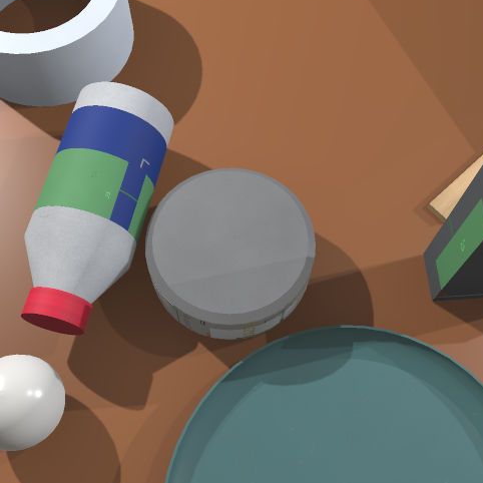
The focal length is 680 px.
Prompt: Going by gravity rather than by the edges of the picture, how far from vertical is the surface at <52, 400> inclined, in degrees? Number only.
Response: 27

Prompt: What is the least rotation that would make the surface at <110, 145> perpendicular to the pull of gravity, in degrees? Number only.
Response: 14

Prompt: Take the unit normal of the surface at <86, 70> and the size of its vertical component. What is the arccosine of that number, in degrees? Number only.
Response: 90

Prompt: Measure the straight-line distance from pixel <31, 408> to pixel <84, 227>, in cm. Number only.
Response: 8.3

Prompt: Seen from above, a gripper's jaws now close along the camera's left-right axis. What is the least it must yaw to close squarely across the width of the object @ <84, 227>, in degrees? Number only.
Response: 11

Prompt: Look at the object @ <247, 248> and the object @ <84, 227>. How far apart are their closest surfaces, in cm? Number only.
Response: 0.4

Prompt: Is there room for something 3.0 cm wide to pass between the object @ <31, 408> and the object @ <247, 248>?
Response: yes

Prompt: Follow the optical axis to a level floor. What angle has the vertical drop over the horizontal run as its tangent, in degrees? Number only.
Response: 67

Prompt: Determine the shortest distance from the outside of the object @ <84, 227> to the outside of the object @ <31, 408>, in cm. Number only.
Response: 1.6

